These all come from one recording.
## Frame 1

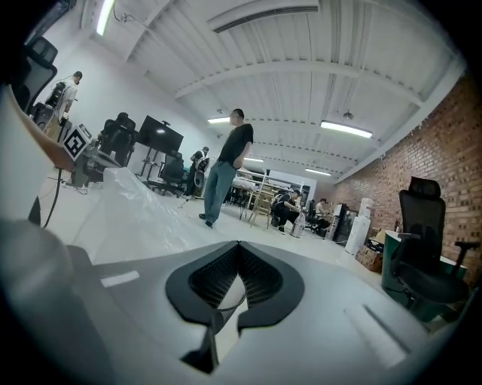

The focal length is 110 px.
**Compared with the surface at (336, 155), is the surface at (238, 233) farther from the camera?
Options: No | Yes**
No

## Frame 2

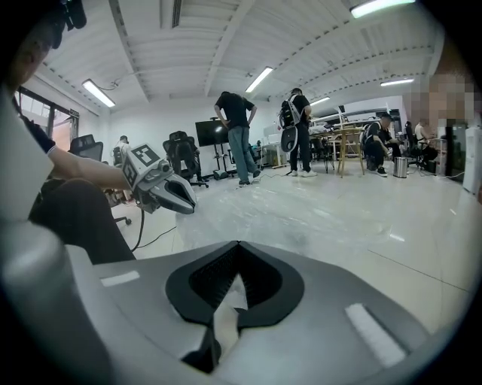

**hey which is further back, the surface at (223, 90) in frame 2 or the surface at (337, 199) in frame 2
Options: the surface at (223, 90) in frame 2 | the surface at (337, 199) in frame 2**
the surface at (223, 90) in frame 2

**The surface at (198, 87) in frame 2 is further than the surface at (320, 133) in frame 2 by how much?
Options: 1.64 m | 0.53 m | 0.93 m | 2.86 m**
0.93 m

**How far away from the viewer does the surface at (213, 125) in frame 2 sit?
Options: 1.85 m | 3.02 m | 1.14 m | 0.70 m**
3.02 m

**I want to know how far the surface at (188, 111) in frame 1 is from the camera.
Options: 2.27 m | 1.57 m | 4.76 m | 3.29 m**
3.29 m

